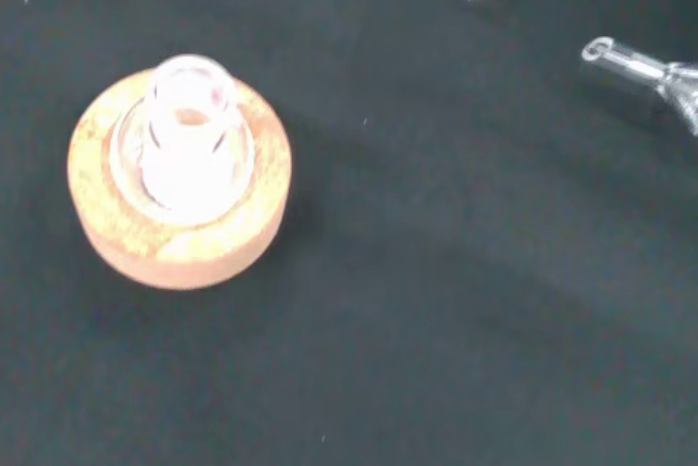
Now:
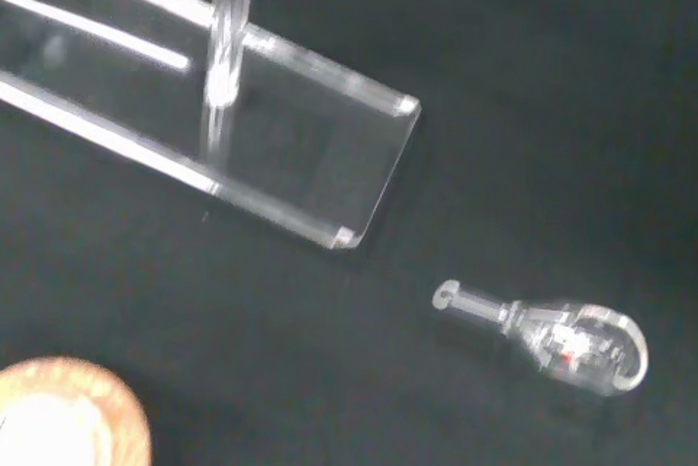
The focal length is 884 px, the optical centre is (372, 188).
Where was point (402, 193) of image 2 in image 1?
out of view
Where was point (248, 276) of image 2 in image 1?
[385, 17]
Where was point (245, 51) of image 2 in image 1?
out of view
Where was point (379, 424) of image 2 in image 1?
[521, 173]
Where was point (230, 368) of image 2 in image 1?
[365, 104]
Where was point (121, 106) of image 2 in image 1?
out of view
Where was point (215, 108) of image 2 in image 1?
out of view
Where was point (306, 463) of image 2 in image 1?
[445, 203]
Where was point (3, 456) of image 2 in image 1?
[145, 146]
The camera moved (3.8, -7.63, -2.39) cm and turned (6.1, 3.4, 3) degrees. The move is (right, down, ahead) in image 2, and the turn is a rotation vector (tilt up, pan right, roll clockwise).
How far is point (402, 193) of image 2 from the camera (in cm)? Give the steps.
Match in image 1: out of view, so can't triangulate
Estimated depth ≈ 46.5 cm
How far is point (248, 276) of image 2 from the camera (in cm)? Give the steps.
Match in image 1: (385, 17)
Lens distortion: small
Without the rotation = (385, 17) rotated by (-6.1, -3.4, -3) degrees = (326, 114)
Parallax in y = 114 − 276 = -162 px
Pixels from centre = 114 − 188 = -74 px
Depth = (focal length × move down − pixels from centre × move ahead) ÷ parallax = (884 × (-7.63) − (-74) × (-2.39)) ÷ (-162) = (-6744.92 − 176.86) ÷ (-162) = -6921.78 ÷ (-162) = 42.7 cm
